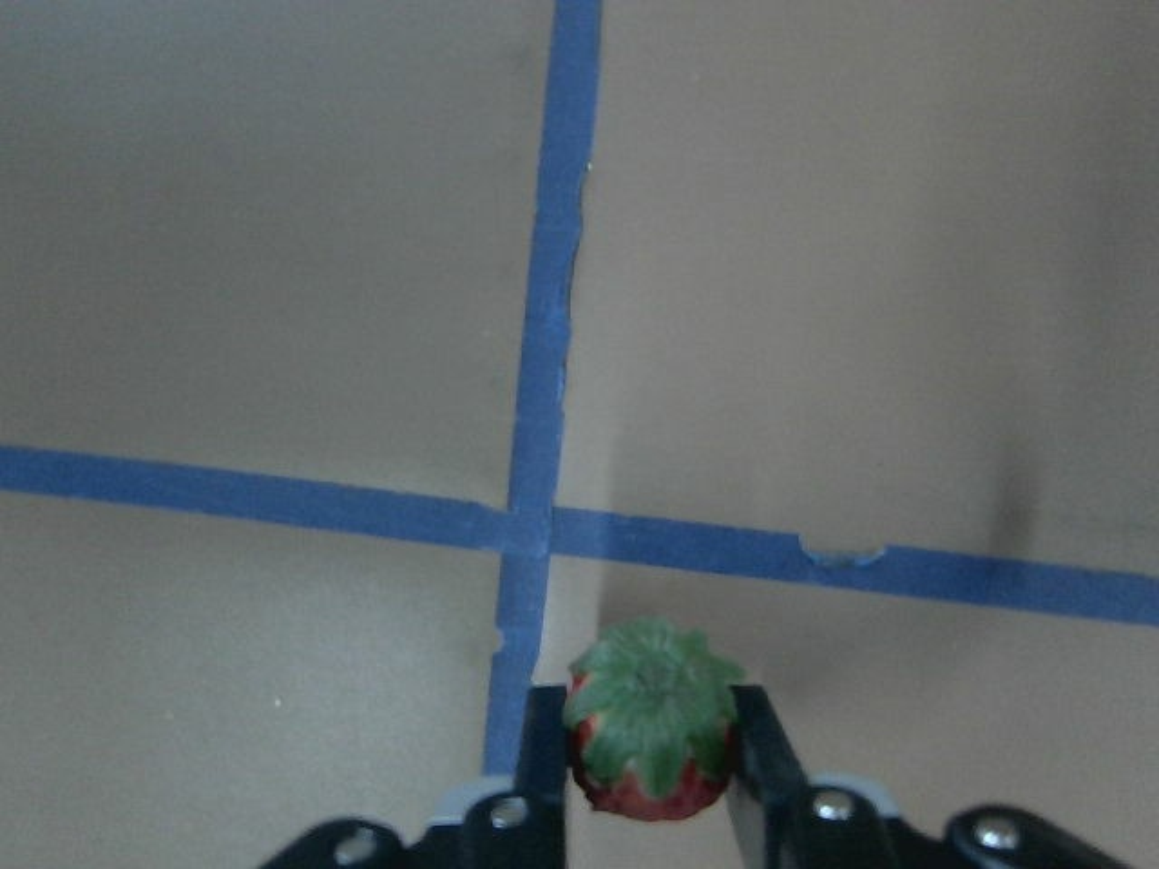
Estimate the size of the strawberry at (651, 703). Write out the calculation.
Actual size ~ 3.5 cm
Opposite edges: (643, 819), (658, 617)
Size in the image = sqrt((658 - 643)**2 + (819 - 617)**2) = 203 px
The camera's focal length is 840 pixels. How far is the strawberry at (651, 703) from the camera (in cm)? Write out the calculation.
Depth = focal length * actual size / size in the image = 840 * 3.5 / 203 = 14.5 cm
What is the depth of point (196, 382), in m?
0.174
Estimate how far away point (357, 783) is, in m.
0.179
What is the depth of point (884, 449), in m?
0.162
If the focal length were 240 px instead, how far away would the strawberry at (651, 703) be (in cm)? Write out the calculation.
Depth = focal length * actual size / size in the image = 240 * 3.5 / 203 = 4.1 cm
